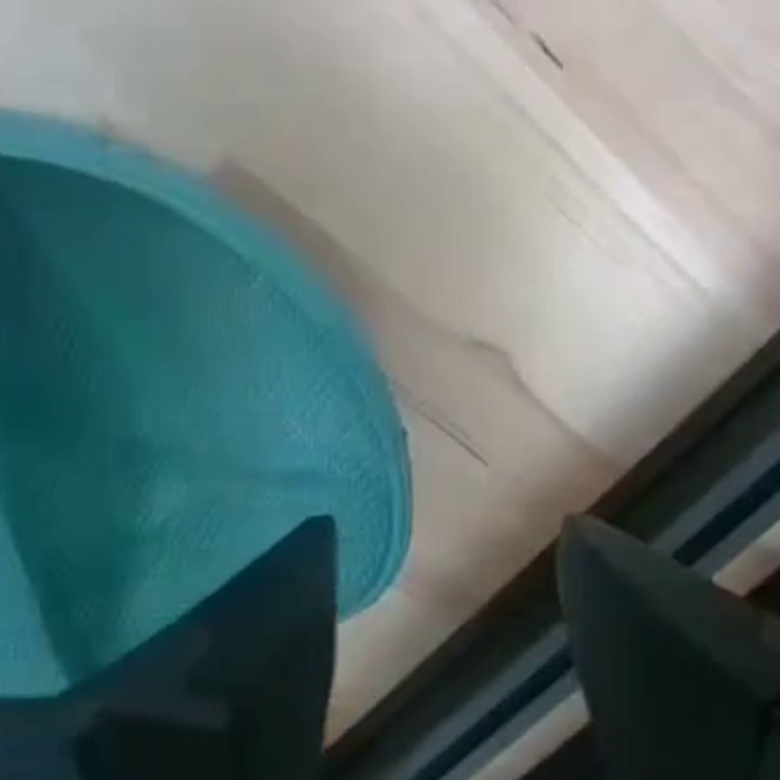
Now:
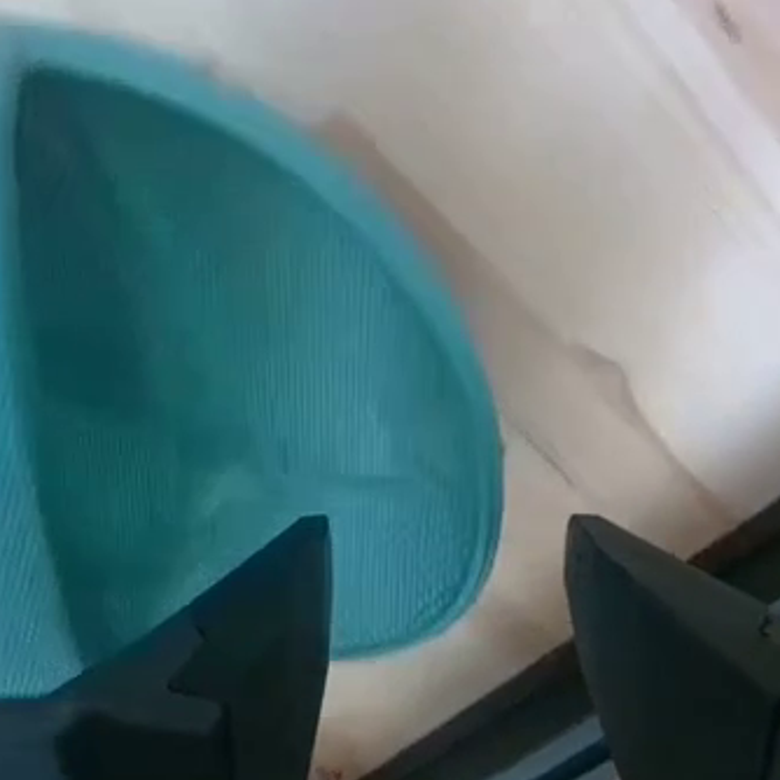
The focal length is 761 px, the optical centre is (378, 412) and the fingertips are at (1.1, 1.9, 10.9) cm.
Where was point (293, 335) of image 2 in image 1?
[211, 356]
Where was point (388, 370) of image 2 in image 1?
[298, 376]
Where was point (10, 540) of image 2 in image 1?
out of view
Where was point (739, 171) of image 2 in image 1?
[577, 174]
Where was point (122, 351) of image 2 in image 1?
[62, 387]
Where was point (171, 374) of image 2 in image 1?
[108, 402]
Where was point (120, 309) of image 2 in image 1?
[55, 351]
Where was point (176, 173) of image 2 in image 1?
[89, 229]
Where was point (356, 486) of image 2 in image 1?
[283, 482]
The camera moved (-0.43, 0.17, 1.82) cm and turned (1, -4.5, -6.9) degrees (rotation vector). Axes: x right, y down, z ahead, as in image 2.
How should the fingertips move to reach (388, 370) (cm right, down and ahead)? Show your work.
Match in image 1: (298, 376)
Lens distortion: small
Without the rotation = (298, 376) rotated by (-1, 4.5, 6.9) degrees = (362, 384)
Disparity in x = 362 − 388 = -26 px
Pixels from centre = 362 − 378 = -16 px
Depth = (focal length × move right − pixels from centre × move ahead) / disparity = (761 × (-0.43) − (-16) × 1.82) / (-26) = (-327.23 − (-29.12)) / (-26) = -298.11 / (-26) = 11.5 cm
Right of the camera = (x − centre x) × depth / focal length = (388 − 378) × 11.5 / 761 = 0.2 cm
Down from the camera = (y − centre y) × depth / focal length = (370 − 412) × 11.5 / 761 = -0.6 cm
From the fingertips = (right, down, depth) − fingertips = (0.2, -0.6, 11.5) − (1.1, 1.9, 10.9) = (-0.9, -2.5, 0.6) cm
If I closed now, would that point be between the fingertips? no
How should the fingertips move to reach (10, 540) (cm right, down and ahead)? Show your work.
Match in image 1: out of view, so can't triangulate
Depth by eye ≈ 9.1 cm
Right of the camera = (x − centre x) × depth / focal length = (10 − 378) × 9.1 / 761 = -4.4 cm
Down from the camera = (y − centre y) × depth / focal length = (540 − 412) × 9.1 / 761 = 1.5 cm
From the fingertips = (right, down, depth) − fingertips = (-4.4, 1.5, 9.1) − (1.1, 1.9, 10.9) = (-5.5, -0.4, -1.8) cm
If I closed now, would that point be between the fingertips? no
